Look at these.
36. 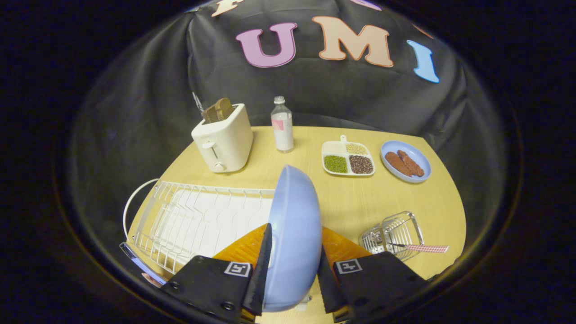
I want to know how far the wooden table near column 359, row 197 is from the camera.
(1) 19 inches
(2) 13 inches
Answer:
2
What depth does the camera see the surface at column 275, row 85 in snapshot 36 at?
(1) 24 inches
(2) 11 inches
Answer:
1
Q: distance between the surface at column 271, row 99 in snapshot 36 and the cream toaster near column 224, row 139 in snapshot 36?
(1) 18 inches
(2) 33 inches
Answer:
1
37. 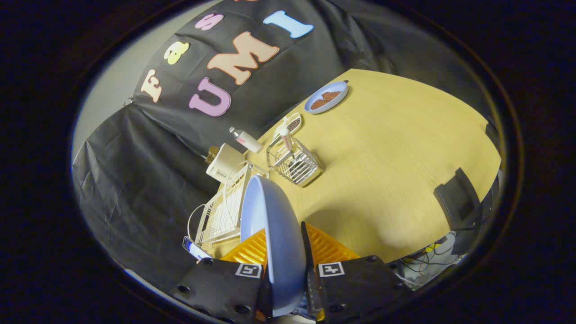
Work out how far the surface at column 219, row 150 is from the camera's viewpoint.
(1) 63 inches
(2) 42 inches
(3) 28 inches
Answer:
3
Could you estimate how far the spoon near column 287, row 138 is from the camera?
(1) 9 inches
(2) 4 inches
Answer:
1
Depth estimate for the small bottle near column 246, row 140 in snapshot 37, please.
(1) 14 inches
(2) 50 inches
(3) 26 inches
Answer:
3
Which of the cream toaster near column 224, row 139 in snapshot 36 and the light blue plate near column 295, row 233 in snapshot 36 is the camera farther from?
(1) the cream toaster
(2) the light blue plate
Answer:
1
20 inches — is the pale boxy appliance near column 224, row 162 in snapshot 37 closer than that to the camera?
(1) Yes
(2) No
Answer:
2
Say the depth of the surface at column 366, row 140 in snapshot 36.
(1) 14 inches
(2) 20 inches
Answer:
2
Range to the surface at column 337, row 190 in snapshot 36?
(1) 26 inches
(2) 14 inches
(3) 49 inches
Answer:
2
